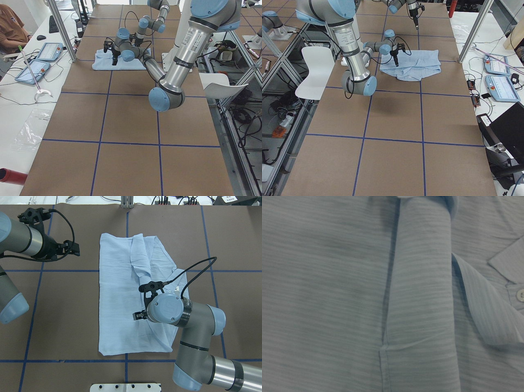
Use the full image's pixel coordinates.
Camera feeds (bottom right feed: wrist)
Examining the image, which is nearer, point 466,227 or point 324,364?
point 324,364

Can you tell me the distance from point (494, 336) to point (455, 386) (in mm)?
58

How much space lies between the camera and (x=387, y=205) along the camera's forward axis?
206 mm

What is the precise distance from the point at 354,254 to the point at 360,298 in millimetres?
46

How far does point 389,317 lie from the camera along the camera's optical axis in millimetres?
172

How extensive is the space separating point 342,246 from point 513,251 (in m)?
0.176

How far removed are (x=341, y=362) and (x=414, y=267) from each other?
10.9cm

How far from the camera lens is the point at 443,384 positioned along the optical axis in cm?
15.8

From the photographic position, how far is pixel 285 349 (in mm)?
175

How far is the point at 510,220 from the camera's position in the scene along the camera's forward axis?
0.203 metres

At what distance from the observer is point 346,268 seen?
0.190 m

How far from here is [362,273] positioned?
18.9 centimetres

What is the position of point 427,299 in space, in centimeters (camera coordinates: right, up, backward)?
(3.0, -0.5, -16.6)

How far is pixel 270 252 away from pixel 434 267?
0.541ft

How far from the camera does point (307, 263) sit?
0.192 metres

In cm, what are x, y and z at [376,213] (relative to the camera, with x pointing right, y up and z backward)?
(-1.7, 8.7, -20.4)

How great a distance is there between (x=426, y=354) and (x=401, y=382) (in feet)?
0.113

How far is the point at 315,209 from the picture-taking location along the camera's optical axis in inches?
8.07

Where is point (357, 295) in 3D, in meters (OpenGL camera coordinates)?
(-0.035, -0.002, -0.185)

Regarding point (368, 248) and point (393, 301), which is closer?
point (393, 301)
